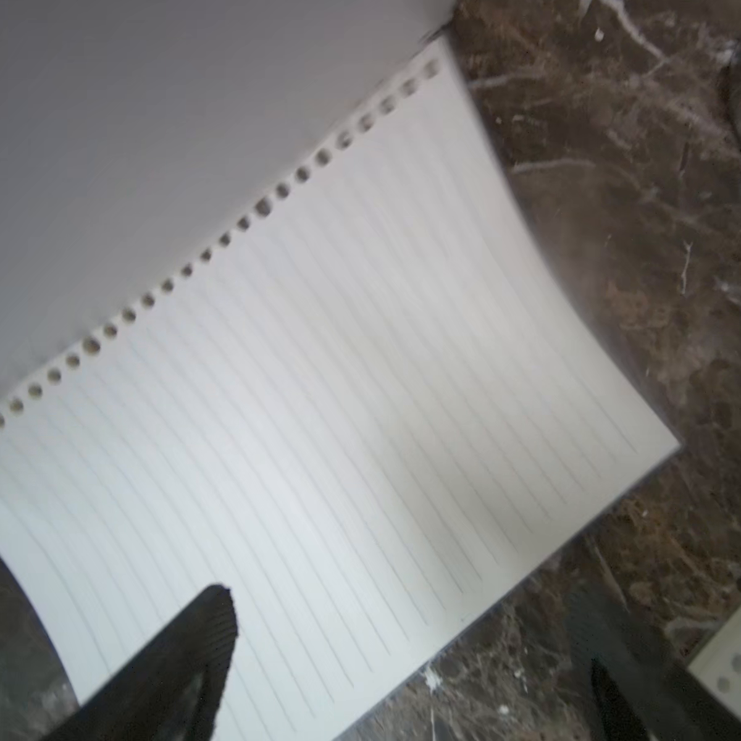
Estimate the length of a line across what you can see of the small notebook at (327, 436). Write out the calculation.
Actual size ≈ 26.5 cm
Opposite edges: (60, 656), (541, 261)
Size in the image = √((541 − 60)² + (656 − 261)²) = 622 px
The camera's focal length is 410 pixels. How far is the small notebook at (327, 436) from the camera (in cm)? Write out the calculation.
Distance = focal length × actual size / size in the image = 410 × 26.5 / 622 = 17.5 cm
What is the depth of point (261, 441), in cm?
18.5
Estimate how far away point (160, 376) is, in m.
0.19
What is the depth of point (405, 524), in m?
0.17
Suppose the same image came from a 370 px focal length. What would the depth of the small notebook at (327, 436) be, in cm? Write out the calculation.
Distance = focal length × actual size / size in the image = 370 × 26.5 / 622 = 15.8 cm
